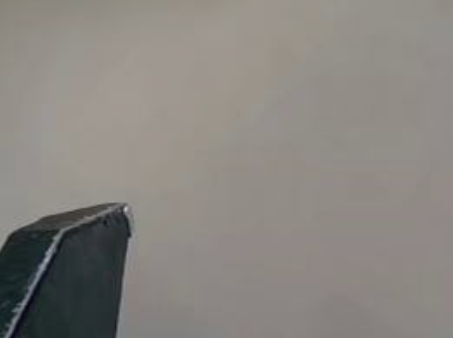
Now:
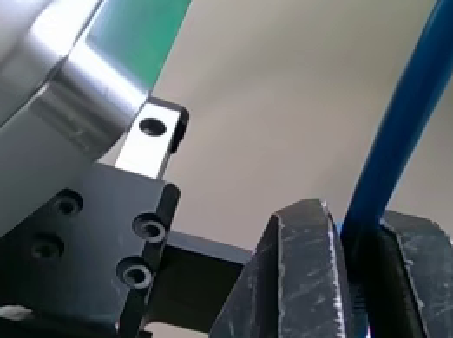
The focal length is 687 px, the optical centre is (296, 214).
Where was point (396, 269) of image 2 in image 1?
on the gripper
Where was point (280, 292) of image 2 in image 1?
on the gripper
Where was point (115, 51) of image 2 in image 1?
out of view
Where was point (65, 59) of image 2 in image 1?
out of view
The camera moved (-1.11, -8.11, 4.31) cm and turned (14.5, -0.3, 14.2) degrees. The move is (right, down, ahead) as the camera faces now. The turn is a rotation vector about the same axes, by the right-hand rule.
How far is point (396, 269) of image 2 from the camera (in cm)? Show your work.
In image 1: it moves with the camera, so can't triangulate
Estimated depth ~ 7.9 cm
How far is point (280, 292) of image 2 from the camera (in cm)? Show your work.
In image 1: it moves with the camera, so can't triangulate
Estimated depth ~ 7.5 cm
